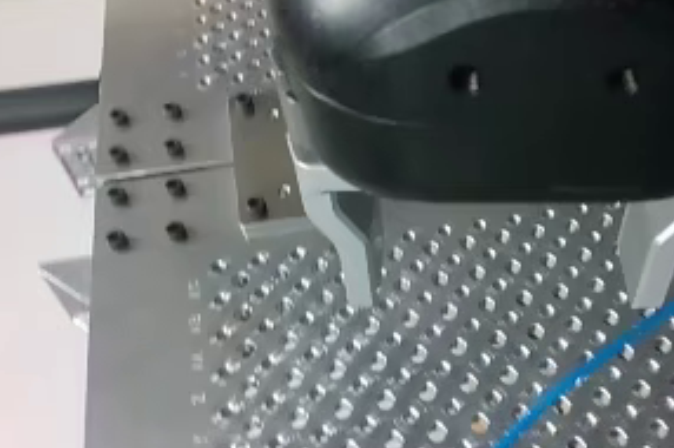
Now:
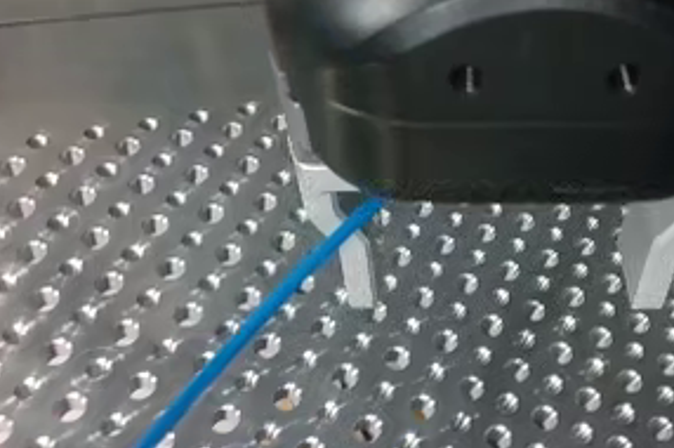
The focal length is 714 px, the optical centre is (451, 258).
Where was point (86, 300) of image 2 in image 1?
[402, 363]
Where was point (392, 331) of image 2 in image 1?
[613, 413]
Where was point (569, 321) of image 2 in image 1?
out of view
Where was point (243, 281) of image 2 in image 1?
[505, 360]
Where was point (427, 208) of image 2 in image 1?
[650, 312]
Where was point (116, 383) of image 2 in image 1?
[419, 426]
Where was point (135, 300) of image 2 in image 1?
[433, 367]
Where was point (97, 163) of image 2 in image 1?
[411, 260]
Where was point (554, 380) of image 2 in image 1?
out of view
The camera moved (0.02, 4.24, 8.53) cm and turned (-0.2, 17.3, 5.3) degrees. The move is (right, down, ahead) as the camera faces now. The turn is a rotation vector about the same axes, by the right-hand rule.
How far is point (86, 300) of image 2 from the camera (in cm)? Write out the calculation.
In image 1: (402, 363)
Lens distortion: small
Without the rotation = (402, 363) rotated by (0.2, -17.3, -5.3) degrees = (185, 382)
Disparity in x = 185 − 86 = 99 px
Pixels from centre = 185 − 451 = -266 px
Depth = (focal length × move right − pixels from centre × move ahead) / disparity = (714 × 0.02 − (-266) × 8.53) / 99 = (14.28 − (-2268.98)) / 99 = 2283.26 / 99 = 23.1 cm
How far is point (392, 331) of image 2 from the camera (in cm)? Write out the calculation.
In image 1: (613, 413)
Lens distortion: small
Without the rotation = (613, 413) rotated by (0.2, -17.3, -5.3) degrees = (408, 401)
Disparity in y = 401 − 331 = 70 px
Pixels from centre = 401 − 258 = 143 px
Depth = (focal length × move down − pixels from centre × move ahead) / disparity = (714 × 4.24 − 143 × 8.53) / 70 = (3027.36 − 1219.79) / 70 = 1807.57 / 70 = 25.8 cm
